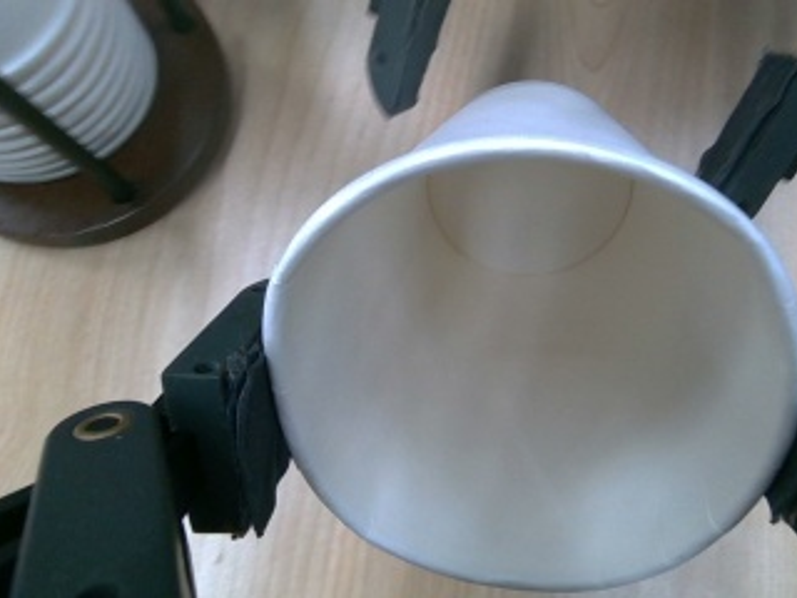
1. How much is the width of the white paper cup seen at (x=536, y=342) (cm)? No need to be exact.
About 7 cm
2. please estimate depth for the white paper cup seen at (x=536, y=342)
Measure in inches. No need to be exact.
About 4 in
